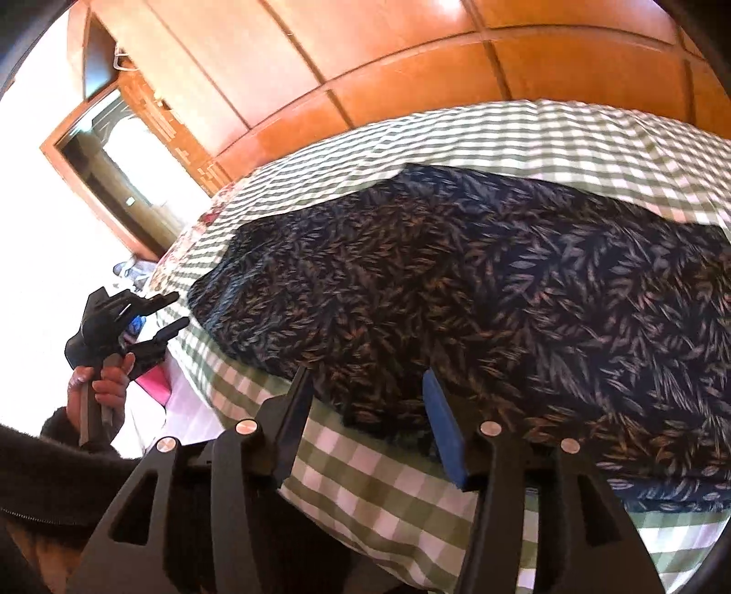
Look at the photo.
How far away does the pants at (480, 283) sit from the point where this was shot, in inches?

7.1in.

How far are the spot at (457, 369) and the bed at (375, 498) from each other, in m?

0.089m.

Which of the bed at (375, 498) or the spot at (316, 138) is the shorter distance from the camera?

The bed at (375, 498).

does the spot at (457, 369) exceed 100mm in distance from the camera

Yep.

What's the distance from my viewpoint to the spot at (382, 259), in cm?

23.9cm.

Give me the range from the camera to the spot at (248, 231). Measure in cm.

43.9cm.

